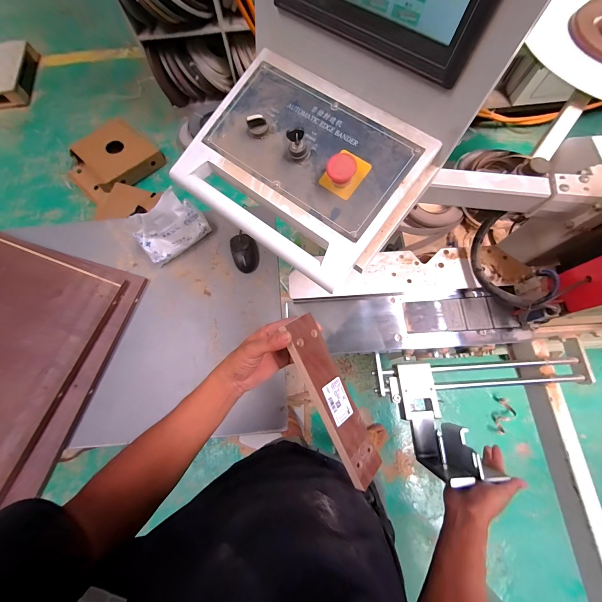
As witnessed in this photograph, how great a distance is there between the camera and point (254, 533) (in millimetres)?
265

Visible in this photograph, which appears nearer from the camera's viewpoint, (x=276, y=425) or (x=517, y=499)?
(x=276, y=425)

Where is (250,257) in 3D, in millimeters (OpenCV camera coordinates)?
(-131, -111, 693)

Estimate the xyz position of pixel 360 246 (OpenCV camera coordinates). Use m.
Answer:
(0.081, -0.074, 0.363)

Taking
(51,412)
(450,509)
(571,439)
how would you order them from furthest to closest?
(571,439), (51,412), (450,509)

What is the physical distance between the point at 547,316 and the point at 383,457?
3.740ft

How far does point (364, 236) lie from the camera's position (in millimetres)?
362

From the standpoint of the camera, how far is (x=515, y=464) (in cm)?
131.1

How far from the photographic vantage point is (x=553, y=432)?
70.6 cm

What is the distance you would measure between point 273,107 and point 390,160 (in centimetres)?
19.2

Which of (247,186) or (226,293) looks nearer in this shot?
(247,186)

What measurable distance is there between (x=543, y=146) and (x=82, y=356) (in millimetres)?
1454

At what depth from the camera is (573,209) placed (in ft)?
1.73

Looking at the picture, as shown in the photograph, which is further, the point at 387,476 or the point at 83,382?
the point at 387,476

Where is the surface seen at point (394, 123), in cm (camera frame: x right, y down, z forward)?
(12.9, -24.5, 37.3)

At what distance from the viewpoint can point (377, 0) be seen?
0.31 meters

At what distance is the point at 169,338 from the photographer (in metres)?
0.68

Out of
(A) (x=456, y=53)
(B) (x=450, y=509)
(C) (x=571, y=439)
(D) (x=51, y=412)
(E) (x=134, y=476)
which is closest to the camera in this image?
(A) (x=456, y=53)

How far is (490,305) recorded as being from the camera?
660mm

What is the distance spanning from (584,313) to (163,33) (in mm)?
2242

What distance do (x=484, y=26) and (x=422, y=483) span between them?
1620mm

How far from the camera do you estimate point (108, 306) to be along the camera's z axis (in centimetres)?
67.5

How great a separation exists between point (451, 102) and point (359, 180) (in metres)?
0.13
